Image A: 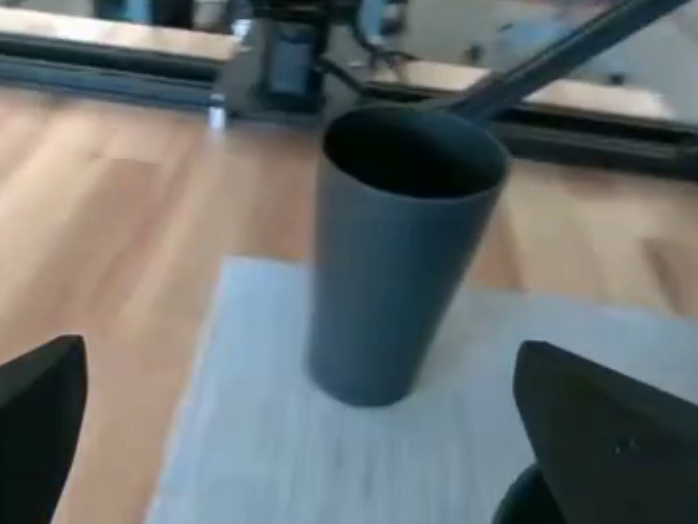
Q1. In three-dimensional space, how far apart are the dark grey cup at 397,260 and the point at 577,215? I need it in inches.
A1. 11.2

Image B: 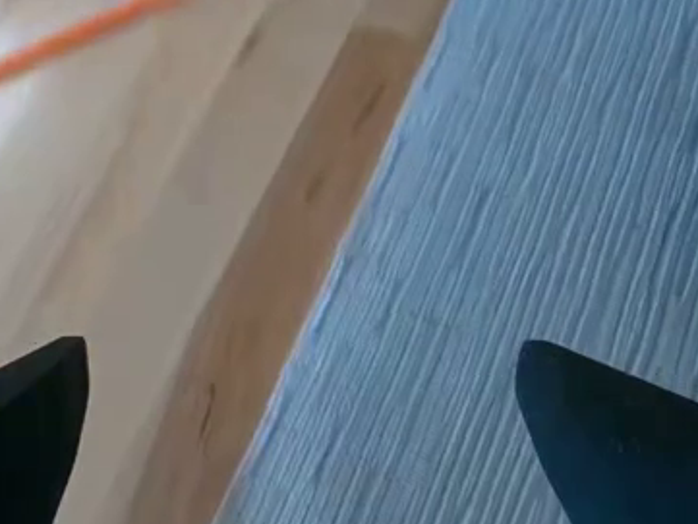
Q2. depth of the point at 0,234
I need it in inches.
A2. 10.2

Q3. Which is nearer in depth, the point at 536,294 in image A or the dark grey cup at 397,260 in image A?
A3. dark grey cup at 397,260 in image A

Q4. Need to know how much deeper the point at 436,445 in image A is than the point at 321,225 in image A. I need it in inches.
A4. 1.8

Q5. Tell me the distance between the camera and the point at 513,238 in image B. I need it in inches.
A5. 9.6

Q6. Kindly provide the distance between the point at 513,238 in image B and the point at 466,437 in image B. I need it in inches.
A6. 3.0

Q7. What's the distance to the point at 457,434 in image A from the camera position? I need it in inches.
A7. 12.4

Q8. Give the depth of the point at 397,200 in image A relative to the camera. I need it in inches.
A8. 9.1

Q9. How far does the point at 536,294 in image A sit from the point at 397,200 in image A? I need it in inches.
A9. 8.2

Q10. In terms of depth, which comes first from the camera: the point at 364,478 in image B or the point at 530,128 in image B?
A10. point at 364,478 in image B

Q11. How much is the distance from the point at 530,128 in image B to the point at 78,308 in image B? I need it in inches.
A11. 7.7

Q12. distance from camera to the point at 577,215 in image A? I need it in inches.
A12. 19.3

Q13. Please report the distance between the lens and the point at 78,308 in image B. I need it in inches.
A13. 9.6

